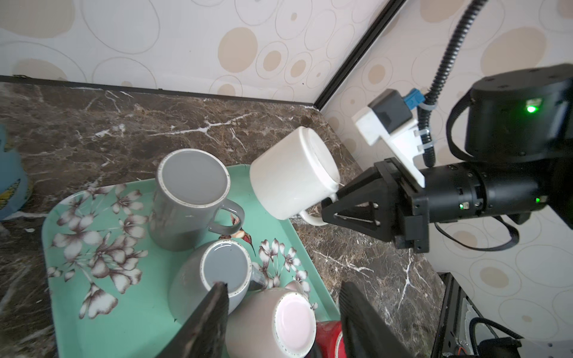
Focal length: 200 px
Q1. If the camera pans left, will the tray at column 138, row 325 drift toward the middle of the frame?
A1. yes

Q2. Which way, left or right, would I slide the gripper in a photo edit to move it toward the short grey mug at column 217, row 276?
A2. left

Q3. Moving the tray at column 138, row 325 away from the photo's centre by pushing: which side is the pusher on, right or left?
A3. right

